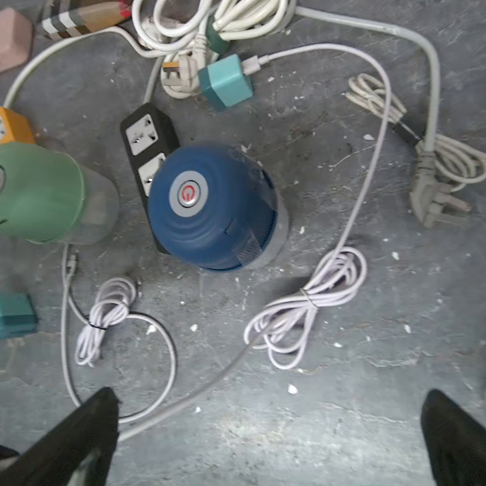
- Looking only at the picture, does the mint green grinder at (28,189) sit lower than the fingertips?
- No
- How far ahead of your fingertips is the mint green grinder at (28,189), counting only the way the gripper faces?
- 18.5 centimetres
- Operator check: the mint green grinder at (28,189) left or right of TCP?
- Left
